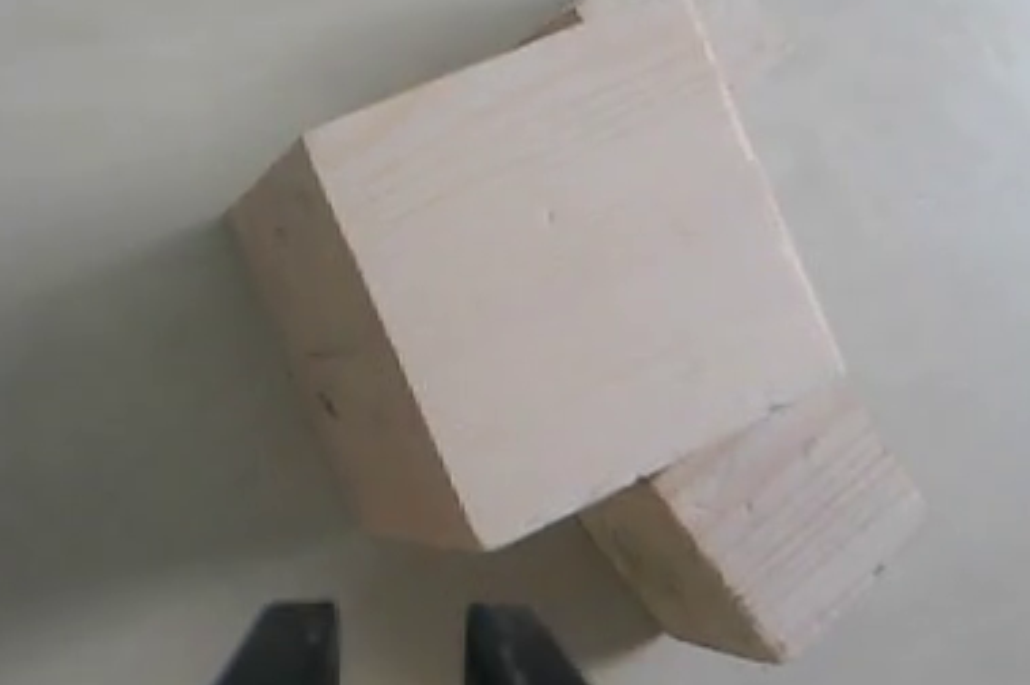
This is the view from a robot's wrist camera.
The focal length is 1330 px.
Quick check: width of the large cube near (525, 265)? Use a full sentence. The width of the large cube near (525, 265) is 10.1 cm.
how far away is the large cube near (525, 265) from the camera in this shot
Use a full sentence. The range from the camera to the large cube near (525, 265) is 23.1 cm.
